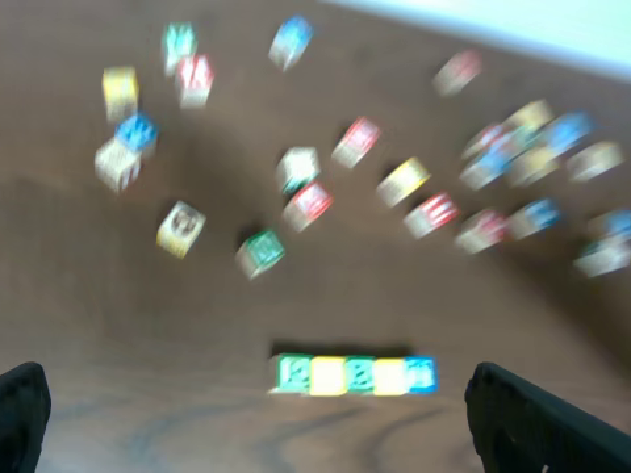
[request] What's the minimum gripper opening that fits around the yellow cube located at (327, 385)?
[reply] roughly 3.1 cm
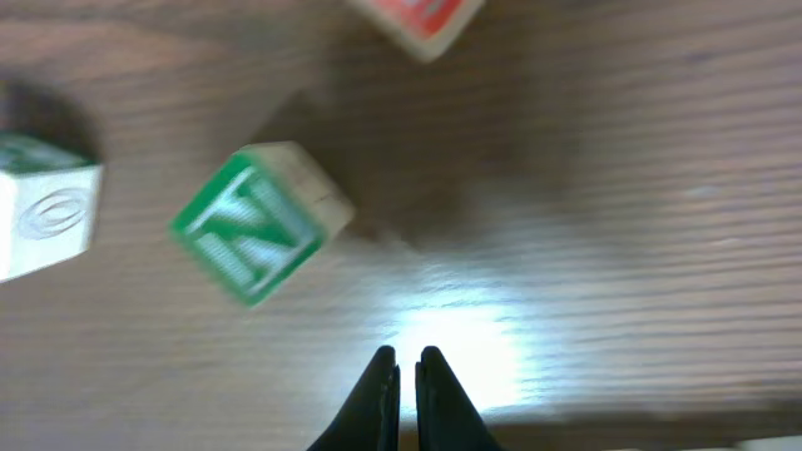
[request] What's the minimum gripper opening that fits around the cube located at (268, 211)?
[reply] roughly 3.8 cm
